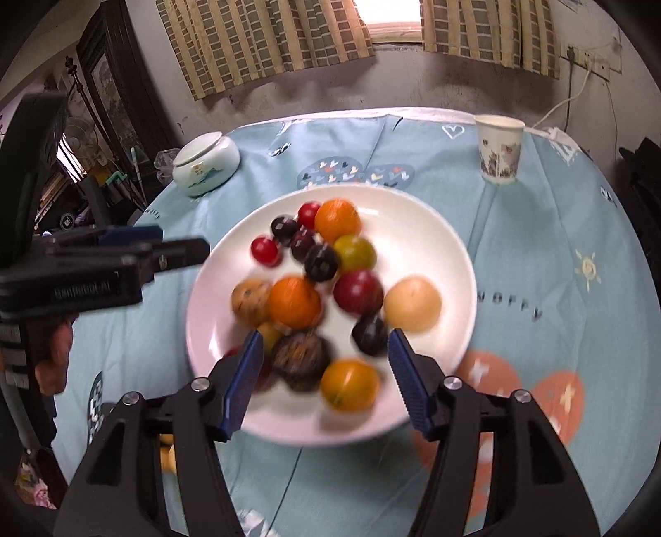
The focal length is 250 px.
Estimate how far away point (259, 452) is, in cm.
15.4
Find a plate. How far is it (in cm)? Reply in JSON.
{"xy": [412, 239], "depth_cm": 23.1}
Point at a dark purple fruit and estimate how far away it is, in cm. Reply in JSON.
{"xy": [283, 228], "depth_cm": 24.8}
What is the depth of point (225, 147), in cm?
39.5
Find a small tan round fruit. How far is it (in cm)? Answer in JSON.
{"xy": [412, 305], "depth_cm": 17.1}
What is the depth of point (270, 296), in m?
0.20
